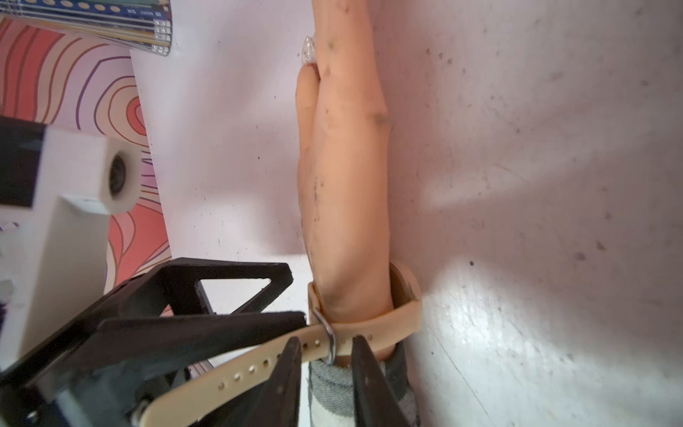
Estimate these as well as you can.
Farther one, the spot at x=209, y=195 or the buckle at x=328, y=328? spot at x=209, y=195
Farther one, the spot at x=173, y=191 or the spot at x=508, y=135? spot at x=173, y=191
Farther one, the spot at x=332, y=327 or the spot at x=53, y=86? spot at x=53, y=86
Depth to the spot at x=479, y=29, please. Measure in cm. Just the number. 9.3
